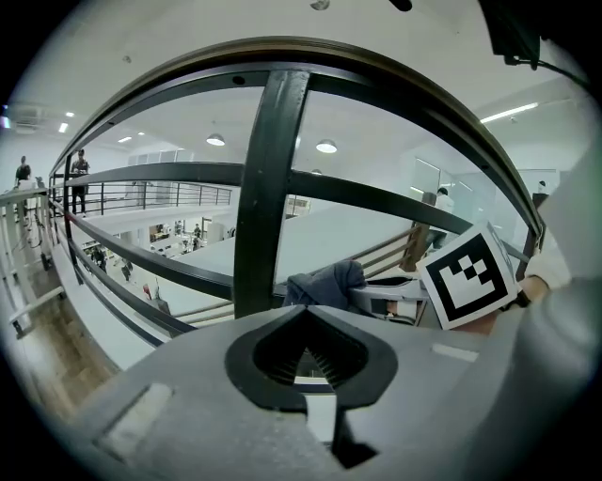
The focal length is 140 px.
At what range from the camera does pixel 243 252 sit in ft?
0.58

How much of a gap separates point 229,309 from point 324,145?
3828mm

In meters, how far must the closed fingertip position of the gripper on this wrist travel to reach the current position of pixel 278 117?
0.20

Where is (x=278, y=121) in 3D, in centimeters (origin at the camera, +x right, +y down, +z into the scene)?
(-3.0, -13.7, 14.2)

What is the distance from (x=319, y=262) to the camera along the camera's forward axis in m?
1.74

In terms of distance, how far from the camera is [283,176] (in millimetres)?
158

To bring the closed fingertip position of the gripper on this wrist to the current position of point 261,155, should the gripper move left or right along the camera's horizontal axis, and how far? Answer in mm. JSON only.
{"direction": "left", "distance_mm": 59}

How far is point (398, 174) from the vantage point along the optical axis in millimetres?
2486

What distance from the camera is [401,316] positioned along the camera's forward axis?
133 mm

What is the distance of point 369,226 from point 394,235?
1.265 ft

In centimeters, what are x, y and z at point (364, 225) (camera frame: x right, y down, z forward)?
(72.8, -13.1, 165.3)

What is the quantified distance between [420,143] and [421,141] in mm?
52

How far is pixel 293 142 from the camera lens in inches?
5.89

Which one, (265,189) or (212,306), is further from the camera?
(212,306)

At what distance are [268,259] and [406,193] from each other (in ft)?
10.85

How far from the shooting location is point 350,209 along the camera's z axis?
1621 millimetres

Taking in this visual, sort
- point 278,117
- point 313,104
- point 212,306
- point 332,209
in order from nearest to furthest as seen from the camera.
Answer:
1. point 278,117
2. point 332,209
3. point 212,306
4. point 313,104

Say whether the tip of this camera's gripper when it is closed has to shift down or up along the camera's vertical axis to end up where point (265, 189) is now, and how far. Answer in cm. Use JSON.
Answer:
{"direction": "up", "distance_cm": 10.9}

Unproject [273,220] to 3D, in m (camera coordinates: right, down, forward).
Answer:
(-0.037, -0.020, 0.169)

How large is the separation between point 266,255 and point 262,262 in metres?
0.01

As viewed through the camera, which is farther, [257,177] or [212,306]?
[212,306]

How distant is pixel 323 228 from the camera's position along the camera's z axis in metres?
1.67

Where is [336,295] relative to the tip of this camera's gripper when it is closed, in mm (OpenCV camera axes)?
(38, 32, 85)

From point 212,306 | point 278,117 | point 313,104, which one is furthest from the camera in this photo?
point 313,104

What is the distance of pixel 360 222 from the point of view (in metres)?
1.65

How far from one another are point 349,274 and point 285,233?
1.51 m

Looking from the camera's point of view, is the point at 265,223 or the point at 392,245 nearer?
the point at 265,223
